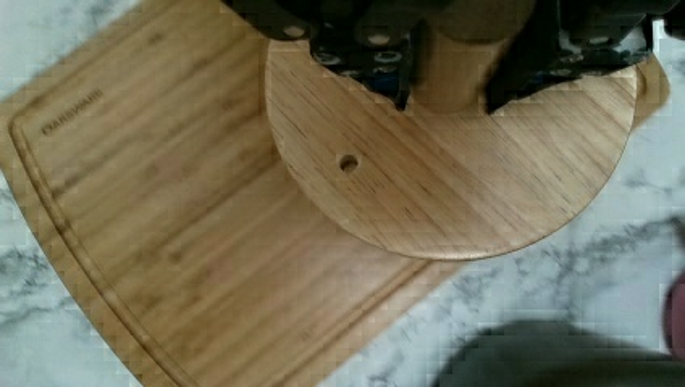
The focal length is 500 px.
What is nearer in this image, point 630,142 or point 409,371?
point 409,371

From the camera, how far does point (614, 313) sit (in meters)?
0.35

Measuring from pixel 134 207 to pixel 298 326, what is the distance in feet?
0.45

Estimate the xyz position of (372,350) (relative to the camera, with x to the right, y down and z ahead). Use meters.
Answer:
(0.015, 0.111, 0.341)

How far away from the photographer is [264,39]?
35.9 cm

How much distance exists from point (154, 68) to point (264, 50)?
0.261 feet

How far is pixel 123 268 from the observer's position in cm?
33.7

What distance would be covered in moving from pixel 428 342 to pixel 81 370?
0.24 meters

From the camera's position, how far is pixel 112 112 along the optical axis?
1.162 ft

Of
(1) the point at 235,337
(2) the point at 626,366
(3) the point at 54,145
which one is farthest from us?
(3) the point at 54,145

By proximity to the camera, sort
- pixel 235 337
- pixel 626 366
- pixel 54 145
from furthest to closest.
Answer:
pixel 54 145
pixel 235 337
pixel 626 366

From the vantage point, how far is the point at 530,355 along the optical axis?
0.27 metres

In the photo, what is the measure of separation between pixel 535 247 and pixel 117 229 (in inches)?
11.49

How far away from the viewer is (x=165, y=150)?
0.35 metres

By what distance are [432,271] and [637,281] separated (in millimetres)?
150

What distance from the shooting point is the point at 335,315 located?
329 millimetres

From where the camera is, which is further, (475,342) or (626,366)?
(475,342)

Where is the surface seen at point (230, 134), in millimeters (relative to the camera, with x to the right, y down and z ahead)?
(-84, -38, 349)

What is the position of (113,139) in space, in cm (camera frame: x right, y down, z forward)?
(-16.6, -3.4, 35.1)

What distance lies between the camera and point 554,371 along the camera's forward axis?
23.1cm

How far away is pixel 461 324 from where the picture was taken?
1.137 feet

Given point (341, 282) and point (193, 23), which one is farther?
point (193, 23)

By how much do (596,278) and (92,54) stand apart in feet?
1.30
